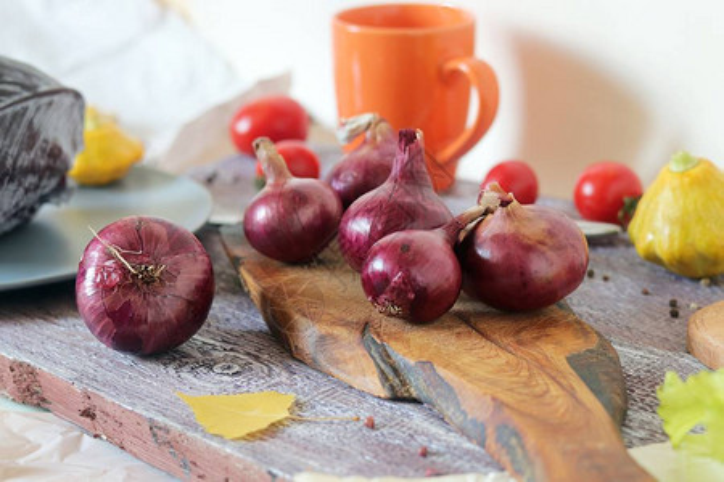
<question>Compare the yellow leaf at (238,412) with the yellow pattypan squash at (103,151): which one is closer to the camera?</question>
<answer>Closer: the yellow leaf</answer>
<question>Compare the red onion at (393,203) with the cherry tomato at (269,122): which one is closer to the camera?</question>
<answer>Closer: the red onion</answer>
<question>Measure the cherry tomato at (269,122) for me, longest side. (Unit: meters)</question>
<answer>I'd put the cherry tomato at (269,122) at 0.056 m.</answer>
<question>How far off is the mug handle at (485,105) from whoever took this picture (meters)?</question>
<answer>The mug handle at (485,105) sits about 0.955 m away.</answer>
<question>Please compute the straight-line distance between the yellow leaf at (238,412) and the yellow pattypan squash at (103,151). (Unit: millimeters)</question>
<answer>Roughly 292 mm.</answer>
